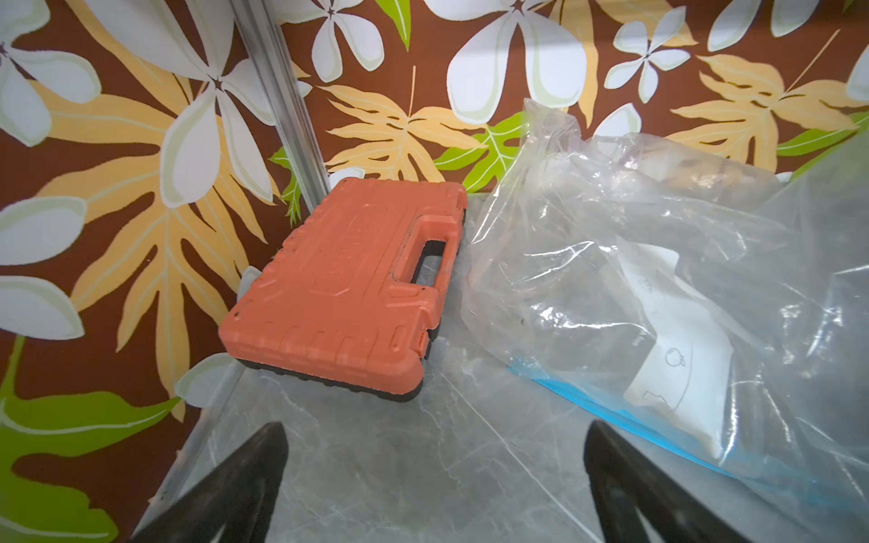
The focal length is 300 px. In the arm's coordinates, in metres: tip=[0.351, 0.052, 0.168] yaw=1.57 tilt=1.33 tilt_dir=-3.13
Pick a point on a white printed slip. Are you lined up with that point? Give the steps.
White printed slip: at (678, 347)
Spot straight below the gripper: below the picture
Gap right in the picture ~ 0.133 m
Gap up in the picture ~ 0.062 m
Picture right, in the arm's axes = (cos(yaw), sin(yaw)) = (cos(1.57), sin(1.57)) = (0.001, 1.000)
Picture up, in the arm's axes = (-sin(yaw), cos(yaw)) = (-1.000, 0.001)
Move = gap right * picture right + gap up * picture up = 0.133 * (0.001, 1.000) + 0.062 * (-1.000, 0.001) = (-0.062, 0.133) m
New position = tip + move = (0.351, 0.052) + (-0.062, 0.133) = (0.289, 0.185) m
Distance to move = sqrt((-0.062)**2 + 0.133**2) = 0.147 m
Lined up (within 0.02 m)? 0.147 >= 0.02, so no
